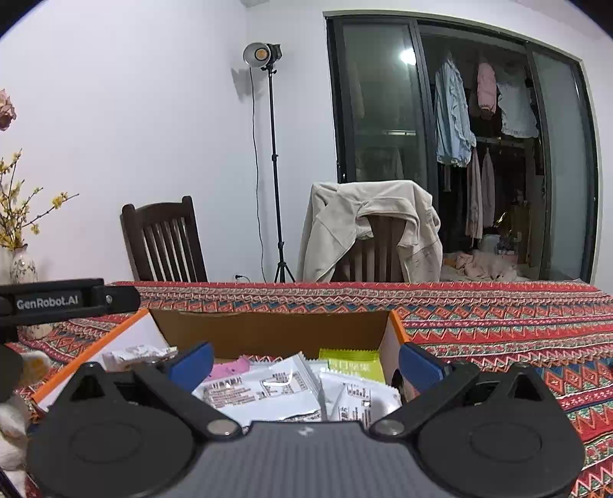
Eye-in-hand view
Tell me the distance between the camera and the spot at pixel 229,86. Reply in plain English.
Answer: It's 1.38m away.
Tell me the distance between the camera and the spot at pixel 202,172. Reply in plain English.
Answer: 1.22m, roughly.
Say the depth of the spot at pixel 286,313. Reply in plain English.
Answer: The spot at pixel 286,313 sits about 0.32m away.
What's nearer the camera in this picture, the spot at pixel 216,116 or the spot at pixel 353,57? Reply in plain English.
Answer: The spot at pixel 216,116 is nearer the lens.
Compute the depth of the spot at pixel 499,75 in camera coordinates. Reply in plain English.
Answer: Roughly 1.72m.
